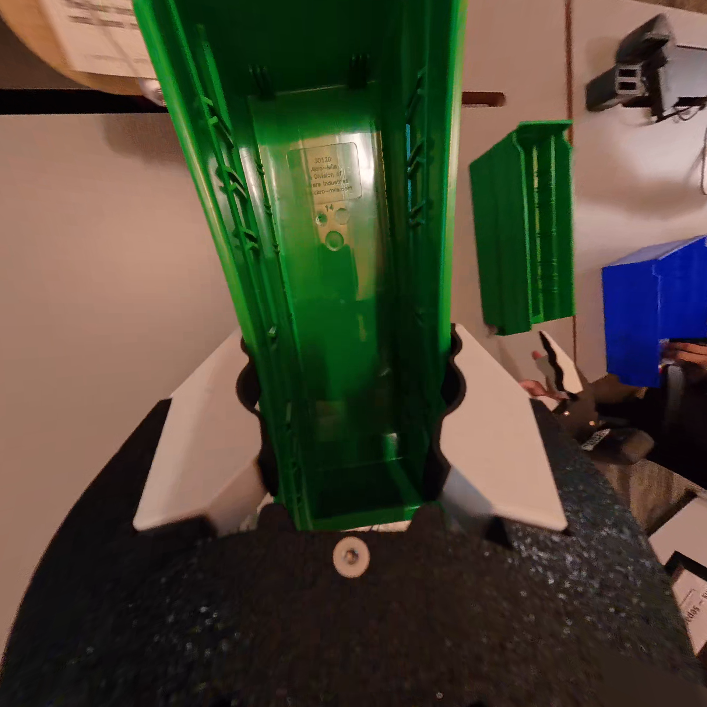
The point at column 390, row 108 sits 0.15 m from the camera.
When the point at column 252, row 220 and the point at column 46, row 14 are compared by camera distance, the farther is the point at column 46, row 14.
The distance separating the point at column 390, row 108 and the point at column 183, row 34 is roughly 0.09 m.
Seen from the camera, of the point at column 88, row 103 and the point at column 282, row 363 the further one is the point at column 88, row 103.
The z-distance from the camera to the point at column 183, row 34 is 0.11 m.
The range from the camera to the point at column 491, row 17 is 0.46 m.
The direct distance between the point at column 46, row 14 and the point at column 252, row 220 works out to 0.22 m.
